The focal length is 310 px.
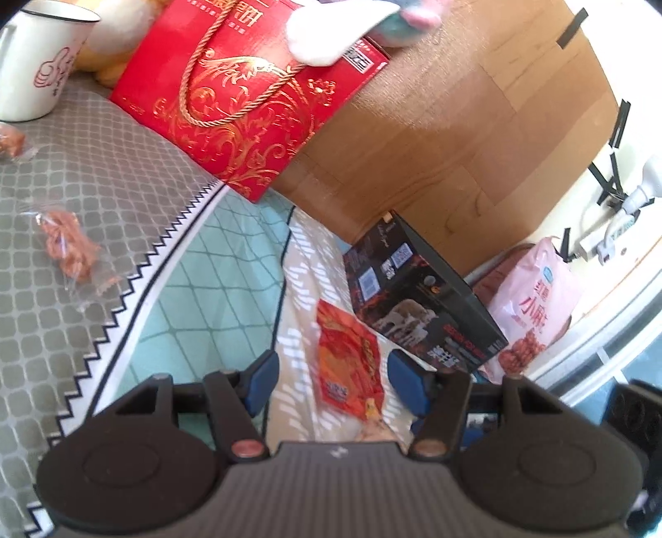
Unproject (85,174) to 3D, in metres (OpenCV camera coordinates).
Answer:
(-0.161, -0.070, 0.136)

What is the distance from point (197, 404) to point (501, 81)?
1.523 feet

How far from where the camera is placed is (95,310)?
0.342 feet

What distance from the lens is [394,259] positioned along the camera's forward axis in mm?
289

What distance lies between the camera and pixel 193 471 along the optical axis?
1.92 inches

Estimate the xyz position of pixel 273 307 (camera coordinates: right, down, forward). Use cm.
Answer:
(-4.4, 1.5, 20.4)

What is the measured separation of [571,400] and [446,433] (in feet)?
2.516

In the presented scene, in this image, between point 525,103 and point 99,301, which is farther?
point 525,103

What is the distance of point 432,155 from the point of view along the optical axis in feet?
1.234

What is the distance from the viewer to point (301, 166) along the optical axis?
0.382 meters

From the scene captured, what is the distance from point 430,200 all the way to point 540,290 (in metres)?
0.211

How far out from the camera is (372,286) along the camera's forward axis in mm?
294

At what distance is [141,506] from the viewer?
0.118ft

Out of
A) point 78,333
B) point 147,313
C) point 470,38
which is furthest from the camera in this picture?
point 470,38

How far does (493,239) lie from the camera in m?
0.456

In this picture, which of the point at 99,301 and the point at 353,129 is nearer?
the point at 99,301

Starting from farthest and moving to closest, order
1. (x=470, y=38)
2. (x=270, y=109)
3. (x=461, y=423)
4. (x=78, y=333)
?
(x=470, y=38)
(x=270, y=109)
(x=78, y=333)
(x=461, y=423)

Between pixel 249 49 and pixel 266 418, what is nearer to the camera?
pixel 266 418

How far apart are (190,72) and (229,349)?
0.804 ft

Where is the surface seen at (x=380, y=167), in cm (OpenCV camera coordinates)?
(5.6, -15.7, 39.1)

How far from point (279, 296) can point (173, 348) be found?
102mm

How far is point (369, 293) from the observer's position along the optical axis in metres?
0.291

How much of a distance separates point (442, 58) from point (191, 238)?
359mm
